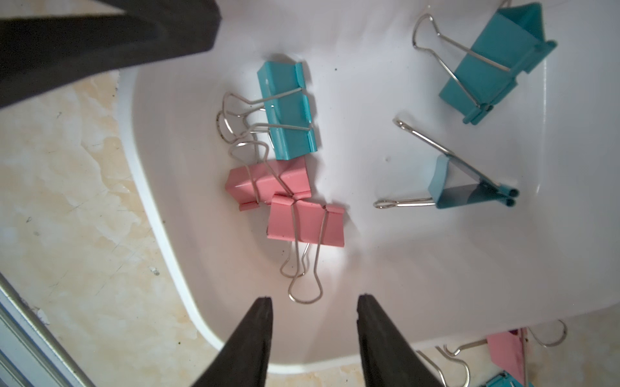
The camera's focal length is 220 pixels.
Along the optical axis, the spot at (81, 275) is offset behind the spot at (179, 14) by 11cm.
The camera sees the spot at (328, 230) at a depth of 15cm.
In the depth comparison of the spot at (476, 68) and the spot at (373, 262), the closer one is the spot at (476, 68).
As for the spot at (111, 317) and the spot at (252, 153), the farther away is the spot at (111, 317).
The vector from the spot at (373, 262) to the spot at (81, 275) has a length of 23cm.
